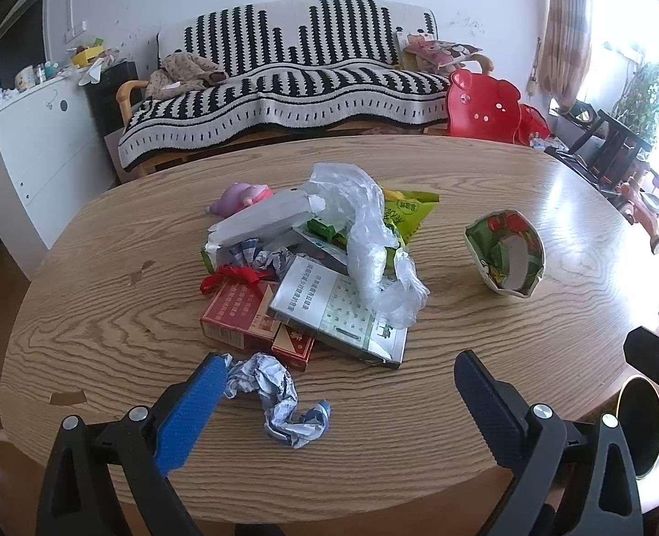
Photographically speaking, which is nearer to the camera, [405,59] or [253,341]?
[253,341]

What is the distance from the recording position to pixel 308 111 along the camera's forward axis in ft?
3.046

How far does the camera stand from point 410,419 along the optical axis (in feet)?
0.549

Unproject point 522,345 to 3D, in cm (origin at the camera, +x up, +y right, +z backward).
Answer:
(-6.7, 16.9, -19.6)

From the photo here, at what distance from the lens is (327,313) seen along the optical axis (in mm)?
194

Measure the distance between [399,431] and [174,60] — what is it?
1.650 meters

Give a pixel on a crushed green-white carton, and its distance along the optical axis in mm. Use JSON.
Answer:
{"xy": [507, 253], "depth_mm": 215}

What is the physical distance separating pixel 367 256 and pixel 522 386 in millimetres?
167

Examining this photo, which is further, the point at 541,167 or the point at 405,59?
the point at 405,59

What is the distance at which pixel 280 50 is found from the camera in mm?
1126

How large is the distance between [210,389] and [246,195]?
24.2cm

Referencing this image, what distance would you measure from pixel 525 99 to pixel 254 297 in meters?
2.686

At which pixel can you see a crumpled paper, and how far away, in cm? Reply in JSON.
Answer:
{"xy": [282, 404], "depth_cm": 15.8}

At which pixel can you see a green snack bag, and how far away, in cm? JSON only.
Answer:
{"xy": [407, 210], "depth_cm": 24.2}

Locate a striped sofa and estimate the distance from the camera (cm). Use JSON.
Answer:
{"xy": [291, 93], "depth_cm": 88.6}

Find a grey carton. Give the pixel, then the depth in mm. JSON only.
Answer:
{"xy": [263, 217], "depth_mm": 231}

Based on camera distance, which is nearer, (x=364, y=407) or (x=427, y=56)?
(x=364, y=407)

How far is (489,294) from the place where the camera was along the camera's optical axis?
236 millimetres

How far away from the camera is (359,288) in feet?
0.670

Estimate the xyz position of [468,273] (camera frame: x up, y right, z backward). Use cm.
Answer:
(-0.5, 13.8, -25.6)

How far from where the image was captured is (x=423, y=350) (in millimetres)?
203

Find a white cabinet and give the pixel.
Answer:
(31, 139)

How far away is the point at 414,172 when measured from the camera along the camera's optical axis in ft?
1.295
